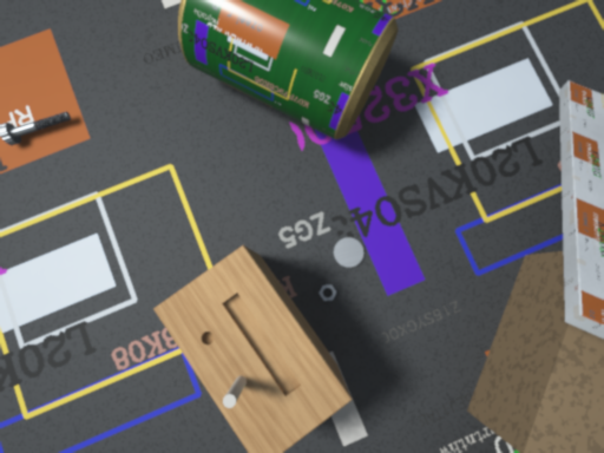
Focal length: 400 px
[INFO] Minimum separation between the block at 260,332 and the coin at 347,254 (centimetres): 3.8
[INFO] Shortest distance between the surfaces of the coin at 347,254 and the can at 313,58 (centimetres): 6.3
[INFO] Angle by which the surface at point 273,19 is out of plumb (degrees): 74
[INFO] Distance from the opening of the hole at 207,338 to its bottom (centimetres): 0.4
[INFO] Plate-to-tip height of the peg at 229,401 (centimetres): 2.9
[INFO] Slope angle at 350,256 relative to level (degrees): 0
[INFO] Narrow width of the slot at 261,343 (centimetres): 0.9
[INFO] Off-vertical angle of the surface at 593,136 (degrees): 62
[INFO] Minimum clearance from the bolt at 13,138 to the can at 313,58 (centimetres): 9.1
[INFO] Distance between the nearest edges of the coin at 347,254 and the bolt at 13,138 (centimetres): 19.5
